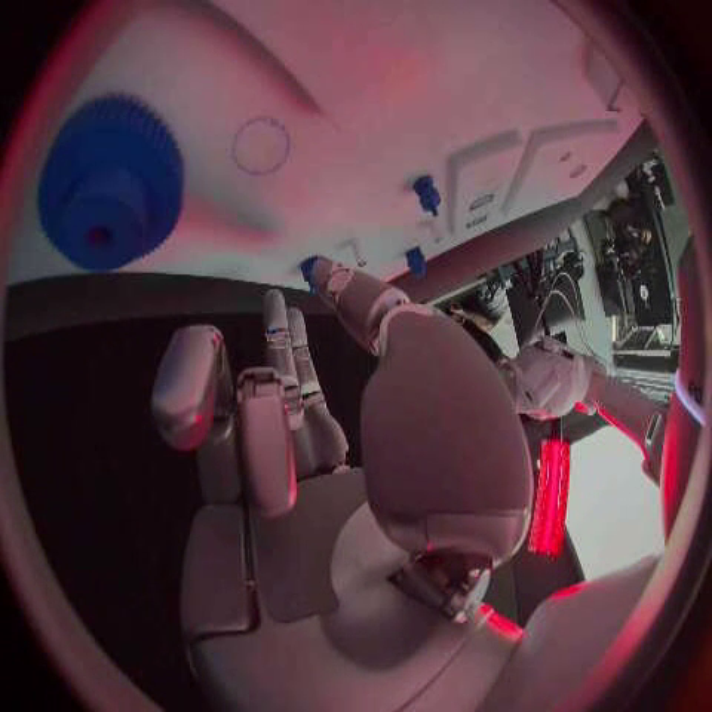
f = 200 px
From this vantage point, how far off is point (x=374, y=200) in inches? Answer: 4.8 inches
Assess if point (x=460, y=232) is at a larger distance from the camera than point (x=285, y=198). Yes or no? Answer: Yes
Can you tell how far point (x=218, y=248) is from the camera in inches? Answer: 4.0 inches
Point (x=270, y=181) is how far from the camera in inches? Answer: 3.1 inches
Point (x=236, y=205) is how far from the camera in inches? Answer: 3.2 inches
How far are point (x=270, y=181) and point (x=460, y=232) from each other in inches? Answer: 8.6 inches
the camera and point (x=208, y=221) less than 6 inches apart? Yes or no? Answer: Yes
